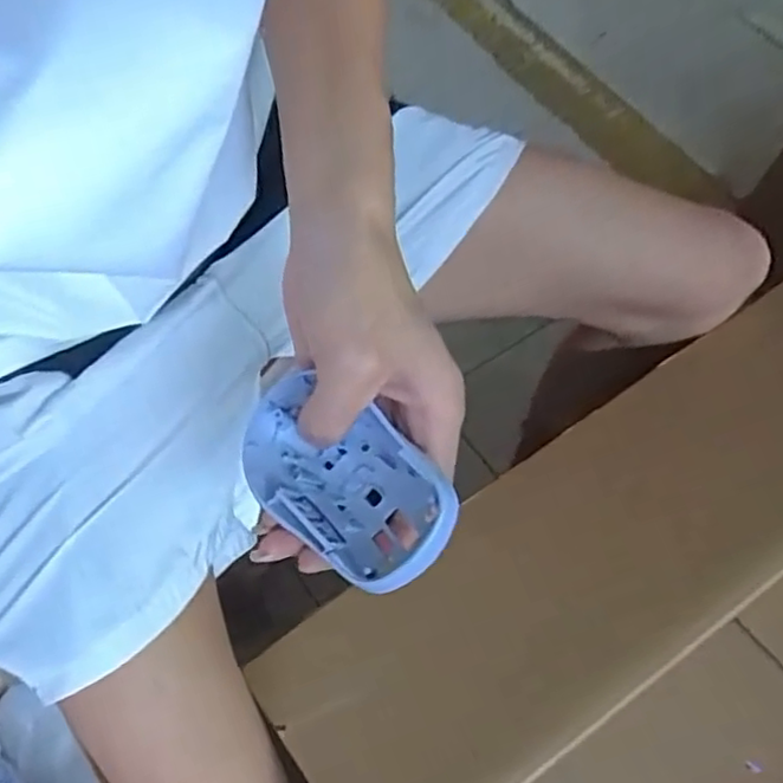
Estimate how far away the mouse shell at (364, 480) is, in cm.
31.9
